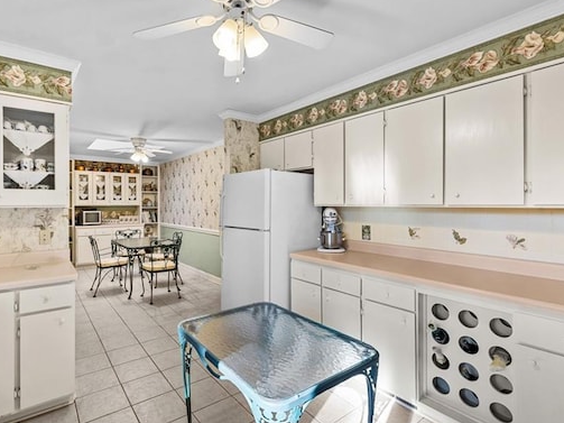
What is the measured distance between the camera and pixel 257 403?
3.56 feet

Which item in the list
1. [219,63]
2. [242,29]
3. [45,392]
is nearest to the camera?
[242,29]

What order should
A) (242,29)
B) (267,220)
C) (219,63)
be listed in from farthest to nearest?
(267,220) > (219,63) > (242,29)

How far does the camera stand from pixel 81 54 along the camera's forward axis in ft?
7.35

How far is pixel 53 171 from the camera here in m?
2.25

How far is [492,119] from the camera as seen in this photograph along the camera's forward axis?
2.18 metres

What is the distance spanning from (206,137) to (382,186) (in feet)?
10.9

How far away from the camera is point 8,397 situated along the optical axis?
5.92ft

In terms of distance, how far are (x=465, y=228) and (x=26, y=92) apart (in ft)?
11.7

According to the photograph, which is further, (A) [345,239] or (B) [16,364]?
(A) [345,239]

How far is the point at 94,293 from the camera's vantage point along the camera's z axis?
4615 millimetres

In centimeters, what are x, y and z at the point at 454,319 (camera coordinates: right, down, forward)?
(117, 74, 224)

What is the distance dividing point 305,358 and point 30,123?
2539 millimetres

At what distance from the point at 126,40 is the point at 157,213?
6.25 meters

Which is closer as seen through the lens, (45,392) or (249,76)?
(45,392)

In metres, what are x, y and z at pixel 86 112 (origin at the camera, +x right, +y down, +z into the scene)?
(-2.48, -1.25, 3.64)

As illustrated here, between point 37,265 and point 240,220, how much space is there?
1827 mm

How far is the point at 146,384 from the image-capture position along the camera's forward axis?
2.37 m

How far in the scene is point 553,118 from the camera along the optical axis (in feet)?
6.45

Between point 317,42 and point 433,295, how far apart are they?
172cm

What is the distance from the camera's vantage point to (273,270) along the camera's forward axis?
119 inches

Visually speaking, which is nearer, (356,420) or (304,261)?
(356,420)

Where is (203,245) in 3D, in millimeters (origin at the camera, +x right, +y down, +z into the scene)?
(-1516, 637, 5746)
